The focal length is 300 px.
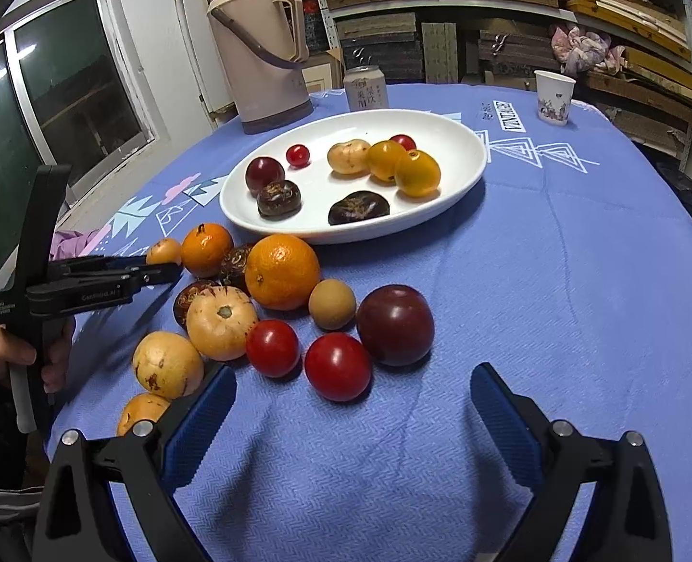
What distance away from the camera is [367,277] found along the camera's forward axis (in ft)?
0.641

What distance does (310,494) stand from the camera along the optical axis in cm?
10.9

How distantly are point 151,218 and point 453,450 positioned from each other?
17.83 inches

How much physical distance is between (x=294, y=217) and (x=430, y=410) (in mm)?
187

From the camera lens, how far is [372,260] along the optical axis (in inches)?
8.05

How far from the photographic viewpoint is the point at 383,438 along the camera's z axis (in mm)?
123

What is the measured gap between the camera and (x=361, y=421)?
13.1 cm

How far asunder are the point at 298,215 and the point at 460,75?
141.3cm

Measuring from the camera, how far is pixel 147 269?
20.2cm

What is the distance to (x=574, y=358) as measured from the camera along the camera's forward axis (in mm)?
121

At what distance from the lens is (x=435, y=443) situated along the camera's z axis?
11.5cm

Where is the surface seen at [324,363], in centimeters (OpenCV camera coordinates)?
(-1.0, 3.7, 12.8)

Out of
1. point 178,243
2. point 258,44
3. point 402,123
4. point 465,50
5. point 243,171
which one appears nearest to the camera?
point 178,243

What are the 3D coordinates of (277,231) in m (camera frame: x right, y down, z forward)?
(-0.045, -0.032, 0.188)

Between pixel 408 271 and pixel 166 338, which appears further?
pixel 408 271

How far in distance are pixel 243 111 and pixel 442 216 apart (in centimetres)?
49.7

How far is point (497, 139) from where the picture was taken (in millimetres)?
311

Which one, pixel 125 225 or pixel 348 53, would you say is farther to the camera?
pixel 348 53

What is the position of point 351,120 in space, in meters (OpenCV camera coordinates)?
(0.006, -0.210, 0.347)

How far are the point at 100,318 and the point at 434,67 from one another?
150.6 cm

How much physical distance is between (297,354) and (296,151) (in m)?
0.240

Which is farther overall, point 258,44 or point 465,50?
point 465,50

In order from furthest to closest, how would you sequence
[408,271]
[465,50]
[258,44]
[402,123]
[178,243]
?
[465,50]
[258,44]
[402,123]
[178,243]
[408,271]
